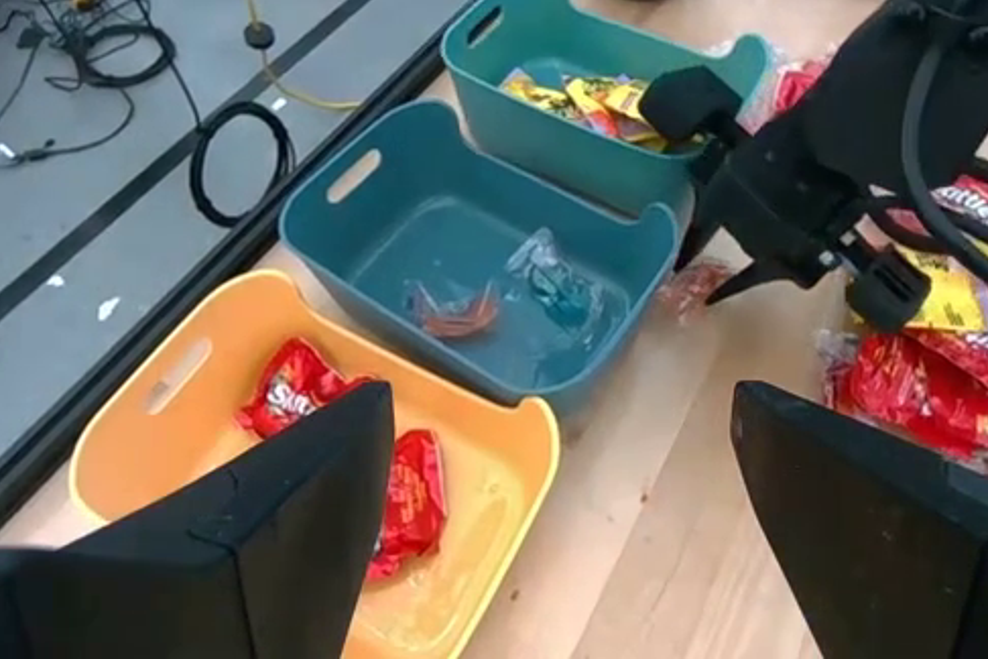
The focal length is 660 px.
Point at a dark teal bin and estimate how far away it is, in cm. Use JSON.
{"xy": [438, 214], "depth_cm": 46.5}
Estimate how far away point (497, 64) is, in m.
0.500
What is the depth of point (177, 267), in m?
1.547
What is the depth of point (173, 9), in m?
2.167
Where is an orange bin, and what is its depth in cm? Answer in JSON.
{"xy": [163, 434], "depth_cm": 34.4}
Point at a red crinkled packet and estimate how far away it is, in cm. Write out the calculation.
Location: (415, 513)
Opposite edges: (402, 564), (431, 431)
Apparent span = √((431 − 402)² + (564 − 431)²) = 136 px
Actual span ≈ 7.2 cm
Depth = focal length × actual span / apparent span = 660 × 7.2 / 136 = 34.9 cm
